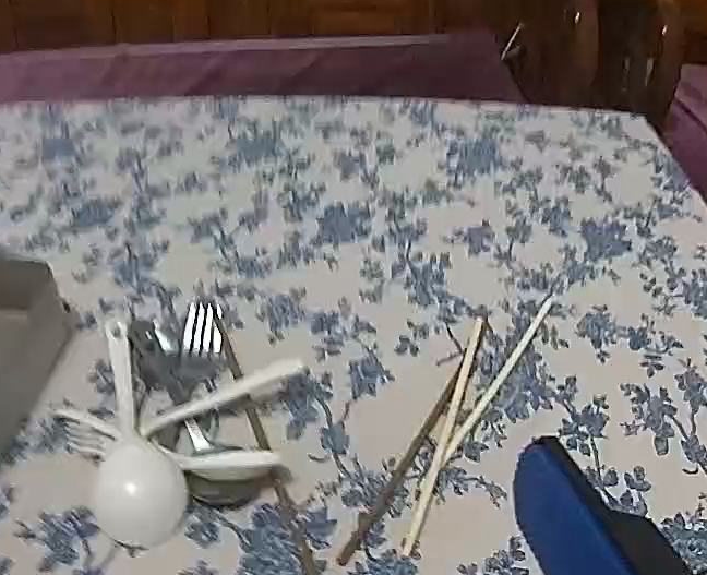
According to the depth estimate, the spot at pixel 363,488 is 14 inches from the camera.
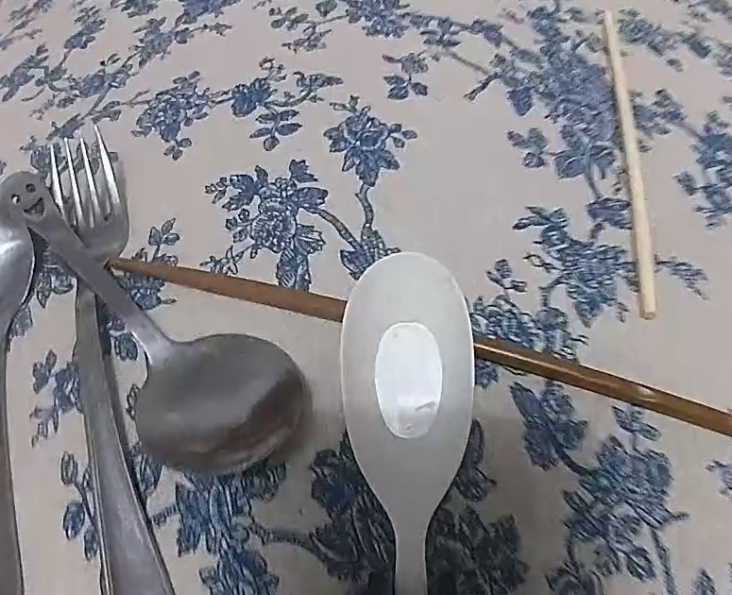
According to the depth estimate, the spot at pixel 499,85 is 9 inches from the camera.
